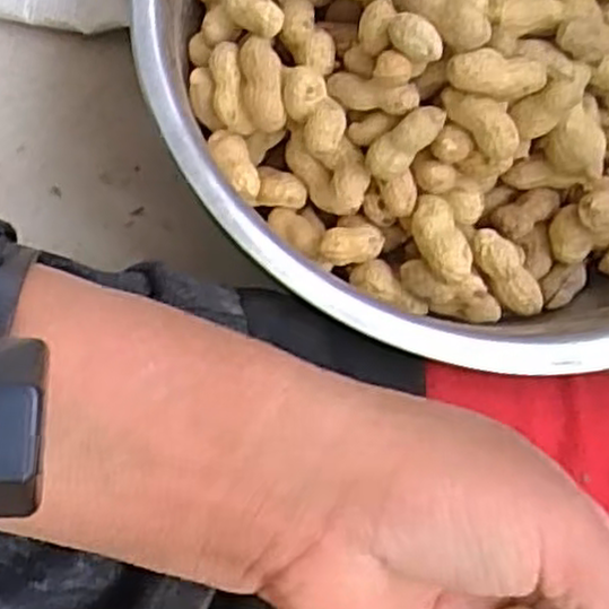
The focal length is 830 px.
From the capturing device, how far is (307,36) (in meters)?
0.318

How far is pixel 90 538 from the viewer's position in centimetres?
20.3

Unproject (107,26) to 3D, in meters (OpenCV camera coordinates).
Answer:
(-0.092, -0.130, 0.366)

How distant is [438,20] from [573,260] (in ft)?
0.375

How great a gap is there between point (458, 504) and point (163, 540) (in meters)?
0.067

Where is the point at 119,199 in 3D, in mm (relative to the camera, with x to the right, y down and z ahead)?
(-84, -47, 363)

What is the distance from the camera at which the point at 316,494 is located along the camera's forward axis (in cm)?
19.8

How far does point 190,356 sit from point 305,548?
50 millimetres

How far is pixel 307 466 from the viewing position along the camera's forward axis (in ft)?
0.647

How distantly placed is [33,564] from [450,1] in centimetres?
23.3

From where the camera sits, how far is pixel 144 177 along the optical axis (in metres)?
0.364

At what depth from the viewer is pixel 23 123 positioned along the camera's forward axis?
1.173 feet

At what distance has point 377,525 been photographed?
0.650 ft

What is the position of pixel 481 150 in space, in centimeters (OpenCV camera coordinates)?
(6.7, -6.0, 32.2)

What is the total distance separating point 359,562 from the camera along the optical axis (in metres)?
0.201

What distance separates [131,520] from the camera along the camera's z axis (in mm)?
198

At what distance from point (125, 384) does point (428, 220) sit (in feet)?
0.548
